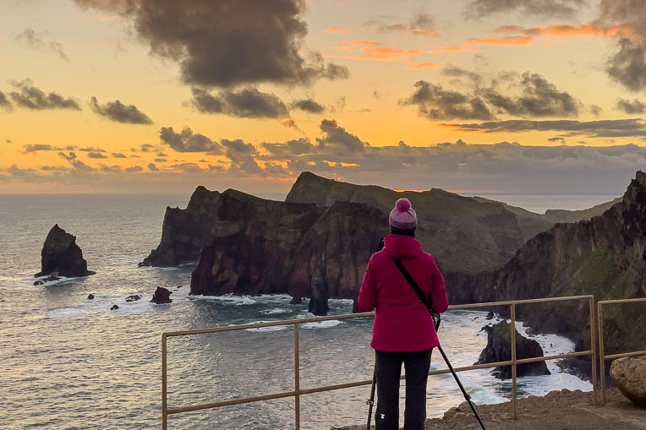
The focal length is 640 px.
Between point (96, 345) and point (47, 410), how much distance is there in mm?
21929

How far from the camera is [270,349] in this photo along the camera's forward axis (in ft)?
222

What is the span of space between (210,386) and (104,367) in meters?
12.6

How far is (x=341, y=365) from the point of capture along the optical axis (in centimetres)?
6115

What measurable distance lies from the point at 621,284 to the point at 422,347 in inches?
2685

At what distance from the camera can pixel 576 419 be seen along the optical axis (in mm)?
8762

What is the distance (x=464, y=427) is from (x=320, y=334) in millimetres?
70518

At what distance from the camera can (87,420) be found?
148 ft

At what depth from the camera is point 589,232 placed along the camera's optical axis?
77.8 metres

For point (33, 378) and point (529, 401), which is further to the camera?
point (33, 378)

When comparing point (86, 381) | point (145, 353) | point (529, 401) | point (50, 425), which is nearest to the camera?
point (529, 401)

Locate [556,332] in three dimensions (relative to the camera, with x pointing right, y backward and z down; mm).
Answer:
(28811, -77101, 14503)

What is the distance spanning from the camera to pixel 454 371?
23.9ft

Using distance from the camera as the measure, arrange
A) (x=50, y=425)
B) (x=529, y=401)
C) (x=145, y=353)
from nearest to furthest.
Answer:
(x=529, y=401)
(x=50, y=425)
(x=145, y=353)

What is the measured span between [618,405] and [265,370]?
2025 inches

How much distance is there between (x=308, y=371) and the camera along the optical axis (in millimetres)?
58974

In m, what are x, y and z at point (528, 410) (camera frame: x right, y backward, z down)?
(3.20, -9.83, 3.04)

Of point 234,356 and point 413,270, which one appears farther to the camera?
point 234,356

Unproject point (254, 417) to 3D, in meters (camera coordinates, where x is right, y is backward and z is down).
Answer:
(-4.66, -45.22, 14.11)

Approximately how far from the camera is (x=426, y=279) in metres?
6.43

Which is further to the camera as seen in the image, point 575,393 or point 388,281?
point 575,393

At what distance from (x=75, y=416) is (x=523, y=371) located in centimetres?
3942

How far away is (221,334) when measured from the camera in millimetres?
77210
